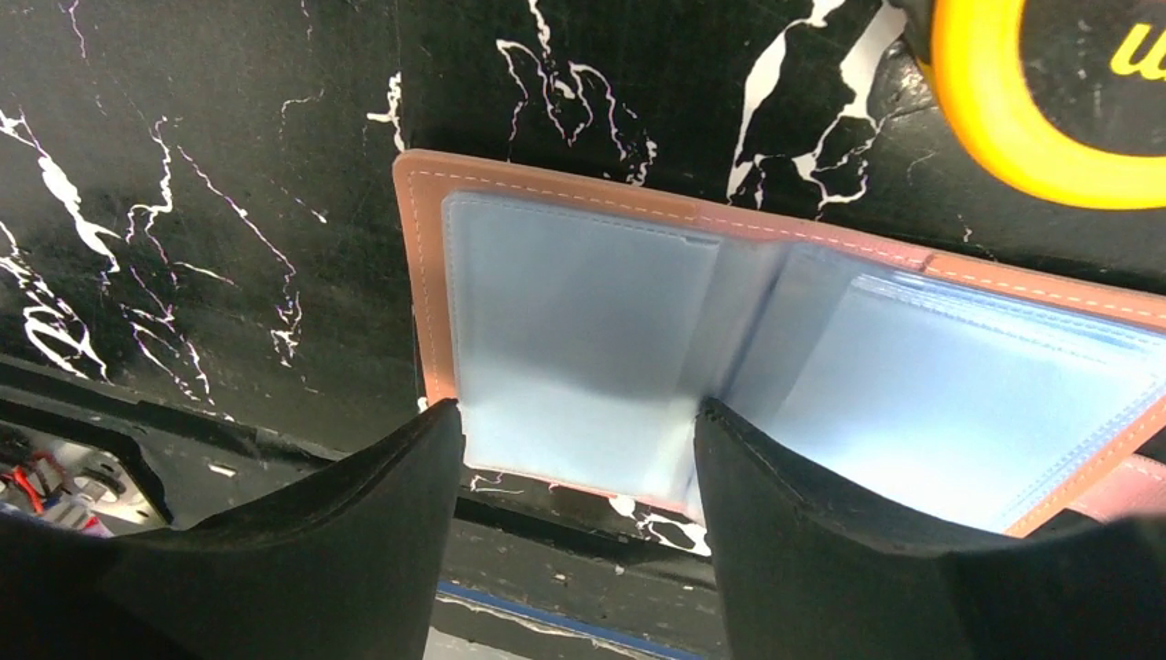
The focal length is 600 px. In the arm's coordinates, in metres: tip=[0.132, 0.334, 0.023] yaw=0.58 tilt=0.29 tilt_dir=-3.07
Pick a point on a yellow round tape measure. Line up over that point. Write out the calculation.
Yellow round tape measure: at (1062, 171)
Spot straight below the gripper: (579, 402)
Offset right in the image ≈ 0.069 m
Offset up in the image ≈ 0.079 m
Image right, in the arm's axes = (cos(yaw), sin(yaw)) = (cos(0.58), sin(0.58)) = (0.836, 0.548)
Image up, in the arm's axes = (-sin(yaw), cos(yaw)) = (-0.548, 0.836)
Move = offset right · image right + offset up · image up = 0.069 · (0.836, 0.548) + 0.079 · (-0.548, 0.836) = (0.014, 0.104) m
Target = tip + move = (0.132, 0.334) + (0.014, 0.104) = (0.146, 0.438) m
Length of the move = √(0.014² + 0.104²) = 0.105 m
Already lined up (within 0.02 m)? 0.105 ≥ 0.02, so no
